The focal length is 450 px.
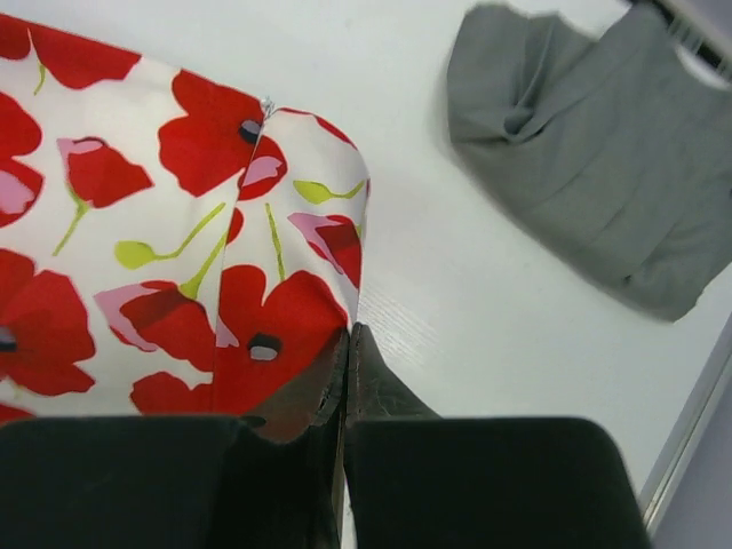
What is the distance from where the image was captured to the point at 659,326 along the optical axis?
0.41 m

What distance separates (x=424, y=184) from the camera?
1.271ft

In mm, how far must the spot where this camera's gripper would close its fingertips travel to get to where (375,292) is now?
226

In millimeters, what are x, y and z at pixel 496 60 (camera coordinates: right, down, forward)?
(110, -186, 384)

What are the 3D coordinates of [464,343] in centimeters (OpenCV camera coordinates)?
(8.2, 5.6, 38.3)

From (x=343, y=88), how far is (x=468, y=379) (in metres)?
0.27

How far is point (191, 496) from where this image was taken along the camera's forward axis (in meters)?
0.03

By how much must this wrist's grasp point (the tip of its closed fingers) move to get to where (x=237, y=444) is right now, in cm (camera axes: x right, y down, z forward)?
(-0.5, -0.6, -11.4)

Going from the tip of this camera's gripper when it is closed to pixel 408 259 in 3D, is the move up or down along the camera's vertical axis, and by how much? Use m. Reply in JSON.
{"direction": "up", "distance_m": 0.035}

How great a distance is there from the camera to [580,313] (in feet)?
1.32

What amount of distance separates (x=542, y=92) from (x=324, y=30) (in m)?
0.19

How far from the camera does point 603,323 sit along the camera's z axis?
405 mm

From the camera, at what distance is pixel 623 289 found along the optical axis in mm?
388

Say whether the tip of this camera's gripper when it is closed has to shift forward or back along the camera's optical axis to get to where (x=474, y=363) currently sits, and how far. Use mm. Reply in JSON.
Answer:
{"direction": "forward", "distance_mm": 234}

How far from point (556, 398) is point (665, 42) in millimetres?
320

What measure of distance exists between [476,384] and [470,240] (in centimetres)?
12.3

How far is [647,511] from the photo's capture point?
1.312 feet

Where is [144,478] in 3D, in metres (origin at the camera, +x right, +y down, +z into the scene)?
(-0.015, 0.014, 0.031)

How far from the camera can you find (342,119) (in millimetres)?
381

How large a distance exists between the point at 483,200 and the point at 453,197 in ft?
0.09

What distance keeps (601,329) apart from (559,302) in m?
0.05

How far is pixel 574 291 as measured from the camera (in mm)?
403
